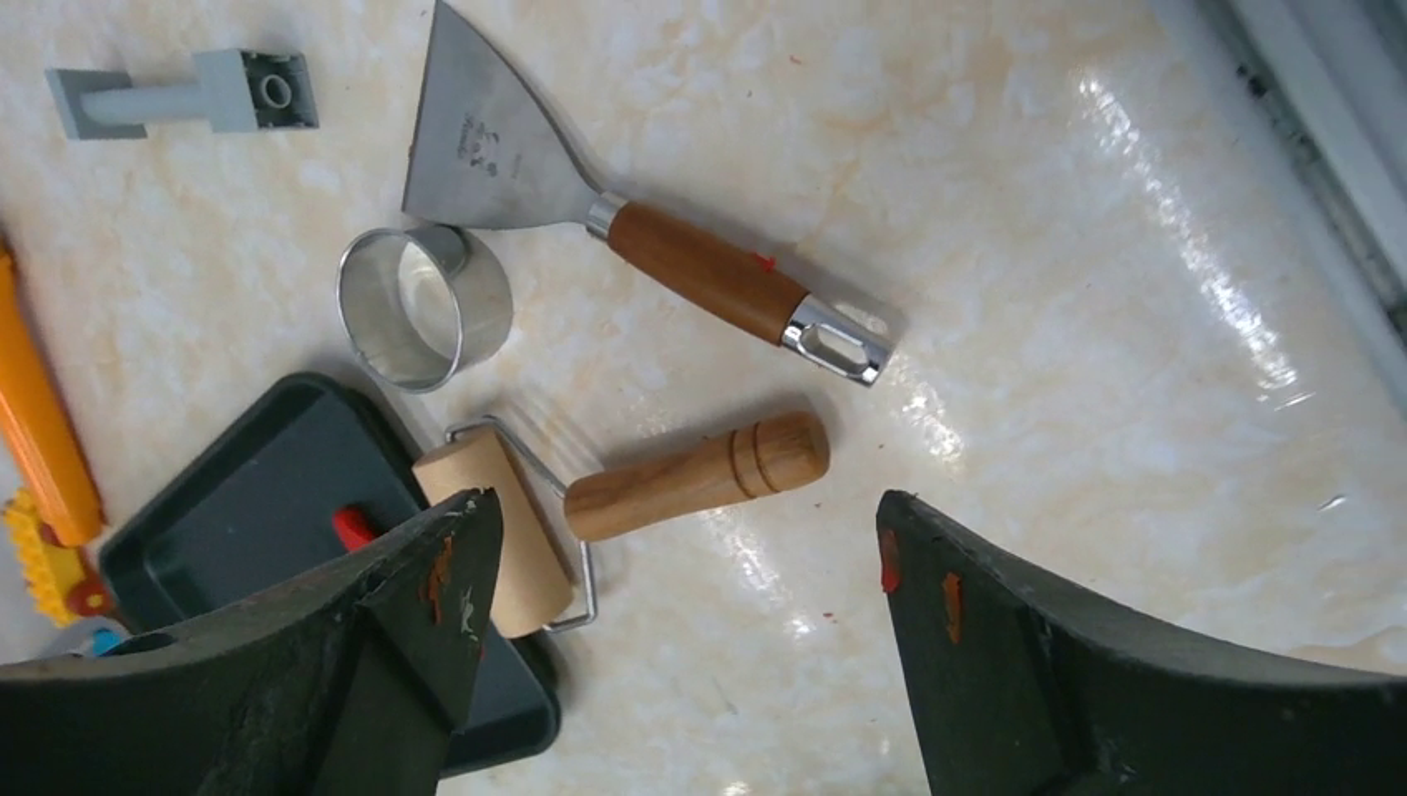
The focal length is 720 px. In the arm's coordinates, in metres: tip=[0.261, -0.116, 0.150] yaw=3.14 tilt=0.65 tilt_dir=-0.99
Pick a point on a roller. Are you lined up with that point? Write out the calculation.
Roller: at (769, 456)
Where the gripper would land if lowered vertically: (821, 358)
Offset right in the picture: about -0.017 m
Offset up in the picture: about -0.040 m
Picture right, in the arm's axes = (cos(yaw), sin(yaw)) = (cos(3.14), sin(3.14)) = (-1.000, 0.002)
Picture up, in the arm's axes = (-sin(yaw), cos(yaw)) = (-0.002, -1.000)
Move = offset right * picture right + offset up * picture up = -0.017 * (-1.000, 0.002) + (-0.040) * (-0.002, -1.000) = (0.017, 0.040) m
Target = tip + move = (0.261, -0.116) + (0.017, 0.040) = (0.278, -0.076) m
Length of the move = sqrt(0.017^2 + 0.040^2) = 0.043 m
Lined up (within 0.02 m)? 0.043 >= 0.02, so no
